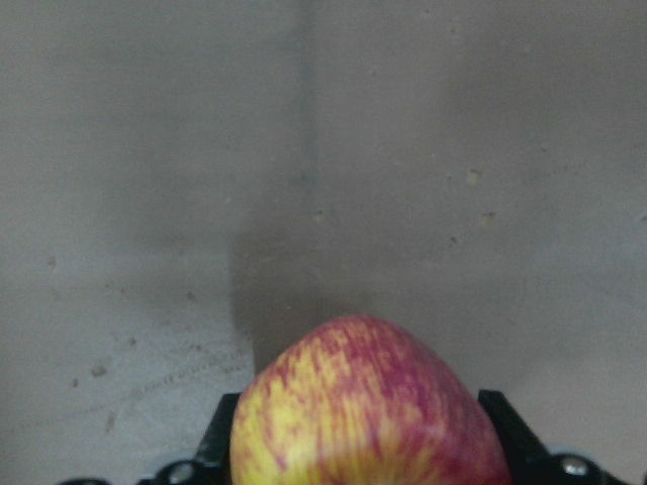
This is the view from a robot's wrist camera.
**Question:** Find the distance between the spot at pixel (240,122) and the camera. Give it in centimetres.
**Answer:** 14

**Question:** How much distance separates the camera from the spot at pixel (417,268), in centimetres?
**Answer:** 15

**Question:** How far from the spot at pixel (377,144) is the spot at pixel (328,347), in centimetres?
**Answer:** 6

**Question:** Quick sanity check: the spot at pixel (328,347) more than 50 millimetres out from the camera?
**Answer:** Yes

